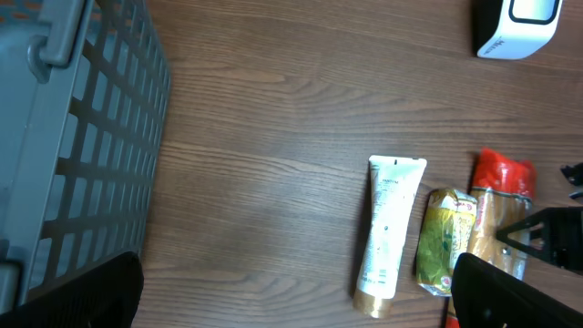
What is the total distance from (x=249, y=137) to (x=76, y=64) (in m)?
0.258

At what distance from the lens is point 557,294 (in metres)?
0.436

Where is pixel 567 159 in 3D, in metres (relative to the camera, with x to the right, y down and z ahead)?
(0.436, -0.008, 0.466)

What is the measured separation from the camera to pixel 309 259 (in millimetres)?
404

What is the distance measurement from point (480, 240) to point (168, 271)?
412 millimetres

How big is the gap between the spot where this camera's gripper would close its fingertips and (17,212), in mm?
153

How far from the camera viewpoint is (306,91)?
0.433 m

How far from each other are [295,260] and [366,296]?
3.98 inches

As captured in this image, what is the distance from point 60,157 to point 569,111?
2.188 feet

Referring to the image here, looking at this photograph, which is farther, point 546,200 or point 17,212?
point 546,200

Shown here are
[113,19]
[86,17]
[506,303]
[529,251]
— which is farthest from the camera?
[529,251]

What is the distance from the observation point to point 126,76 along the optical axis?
0.236 metres

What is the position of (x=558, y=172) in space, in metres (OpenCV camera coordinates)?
(0.419, 0.012, 0.462)

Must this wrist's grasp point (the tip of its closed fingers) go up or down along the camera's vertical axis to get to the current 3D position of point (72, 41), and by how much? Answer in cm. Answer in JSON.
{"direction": "up", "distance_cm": 10.4}

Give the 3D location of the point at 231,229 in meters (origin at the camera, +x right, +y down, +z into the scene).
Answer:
(-0.083, 0.087, 0.398)

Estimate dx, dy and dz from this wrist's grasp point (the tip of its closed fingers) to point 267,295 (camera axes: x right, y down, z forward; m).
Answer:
(-0.034, 0.141, 0.297)

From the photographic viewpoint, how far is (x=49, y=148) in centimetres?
15.7

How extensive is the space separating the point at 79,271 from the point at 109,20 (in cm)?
17.3

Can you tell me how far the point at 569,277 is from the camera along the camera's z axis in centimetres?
44.1

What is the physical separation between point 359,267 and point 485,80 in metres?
0.356

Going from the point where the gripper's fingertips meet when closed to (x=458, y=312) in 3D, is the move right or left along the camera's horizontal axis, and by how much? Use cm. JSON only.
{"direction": "right", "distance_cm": 5.0}

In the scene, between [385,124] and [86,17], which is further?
[385,124]

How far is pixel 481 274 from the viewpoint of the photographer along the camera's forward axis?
0.260 ft

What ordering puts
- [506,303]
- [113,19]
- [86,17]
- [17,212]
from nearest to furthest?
[506,303], [17,212], [86,17], [113,19]

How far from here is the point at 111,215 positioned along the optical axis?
0.243m

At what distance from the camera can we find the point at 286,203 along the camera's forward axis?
1.344 feet

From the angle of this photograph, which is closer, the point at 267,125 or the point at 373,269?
the point at 373,269
